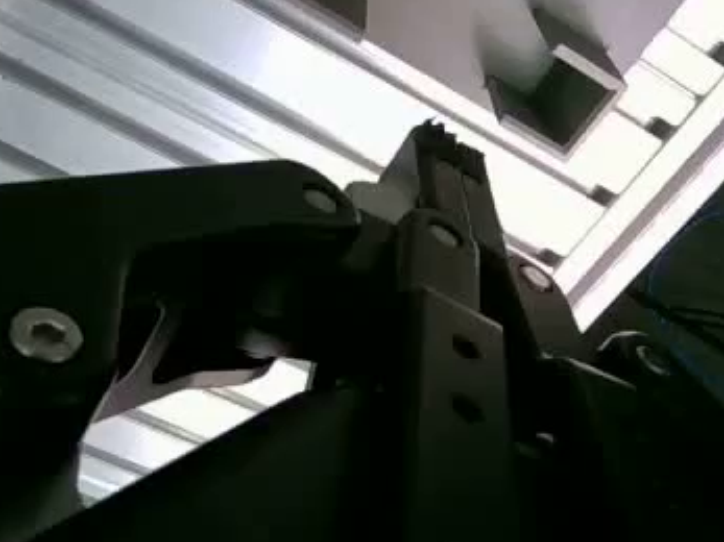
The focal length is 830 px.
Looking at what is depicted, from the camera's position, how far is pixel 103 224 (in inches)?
3.81

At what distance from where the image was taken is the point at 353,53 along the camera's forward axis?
0.34 meters

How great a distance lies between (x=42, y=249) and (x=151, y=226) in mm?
14

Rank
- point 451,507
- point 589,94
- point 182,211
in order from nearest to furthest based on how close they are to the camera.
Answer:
point 451,507 < point 182,211 < point 589,94

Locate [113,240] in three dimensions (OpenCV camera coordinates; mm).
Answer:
(-28, -4, 95)

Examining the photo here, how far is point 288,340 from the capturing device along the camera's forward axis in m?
0.12

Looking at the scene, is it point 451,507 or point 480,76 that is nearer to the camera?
point 451,507

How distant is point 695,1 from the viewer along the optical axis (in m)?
0.32

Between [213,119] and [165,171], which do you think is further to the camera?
[213,119]

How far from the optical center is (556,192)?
0.38 m

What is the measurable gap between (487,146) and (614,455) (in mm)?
282

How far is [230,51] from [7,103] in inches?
3.92

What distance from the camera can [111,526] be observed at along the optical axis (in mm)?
66

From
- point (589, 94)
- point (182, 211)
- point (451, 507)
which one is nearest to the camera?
point (451, 507)

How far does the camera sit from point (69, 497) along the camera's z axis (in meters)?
0.08

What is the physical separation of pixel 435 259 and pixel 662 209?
0.935 feet

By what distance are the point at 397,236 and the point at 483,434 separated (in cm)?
4.9

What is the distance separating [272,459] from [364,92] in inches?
11.08

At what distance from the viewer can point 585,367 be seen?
10.7cm

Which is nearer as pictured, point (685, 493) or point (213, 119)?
point (685, 493)

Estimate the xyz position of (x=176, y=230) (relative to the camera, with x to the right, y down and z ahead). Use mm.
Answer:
(-23, -5, 101)

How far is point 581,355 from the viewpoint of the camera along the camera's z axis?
0.393ft

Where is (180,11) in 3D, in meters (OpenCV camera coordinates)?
(-0.072, -0.104, 0.326)
